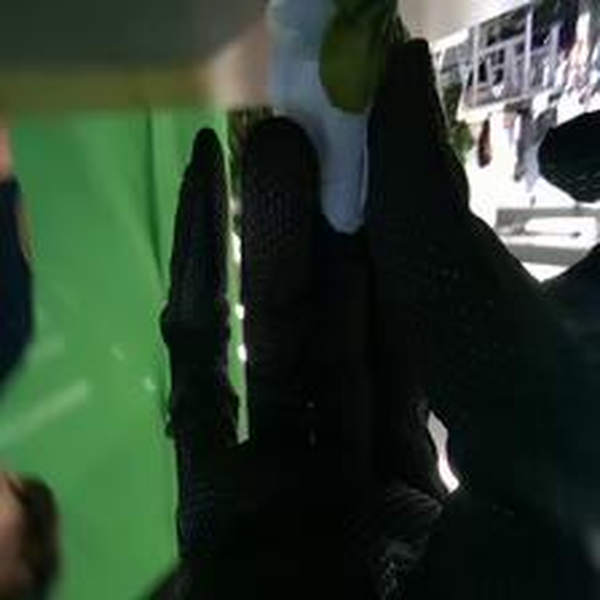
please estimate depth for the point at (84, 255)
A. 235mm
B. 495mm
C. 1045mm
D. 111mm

C

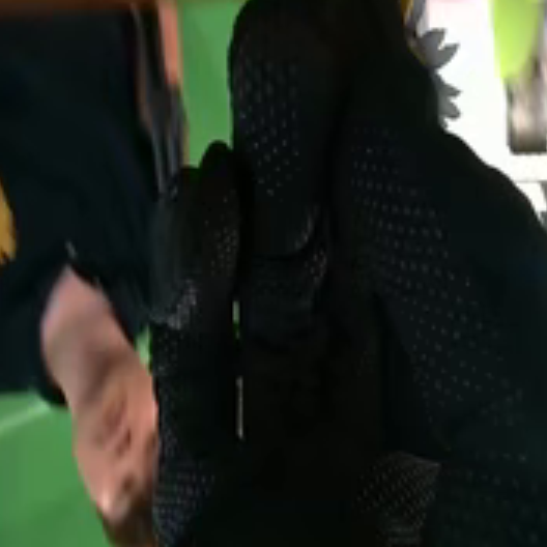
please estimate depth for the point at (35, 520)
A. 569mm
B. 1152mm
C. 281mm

B

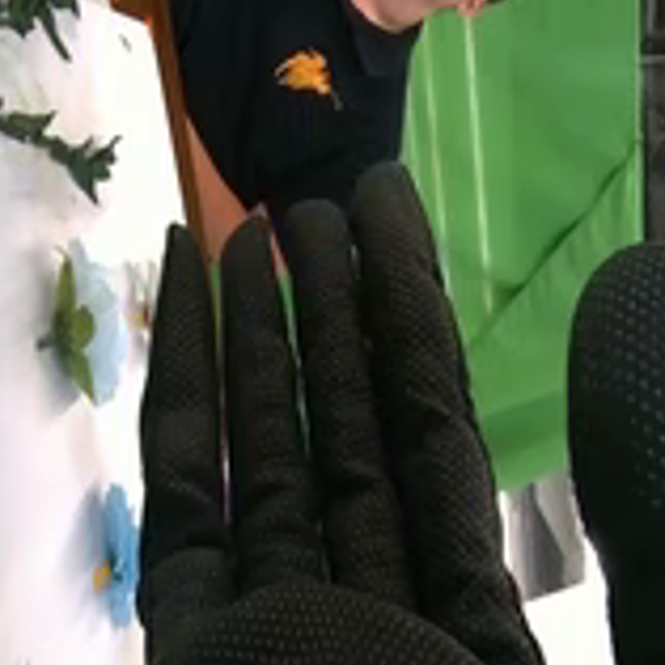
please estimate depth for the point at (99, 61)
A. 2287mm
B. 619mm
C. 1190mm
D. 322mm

D

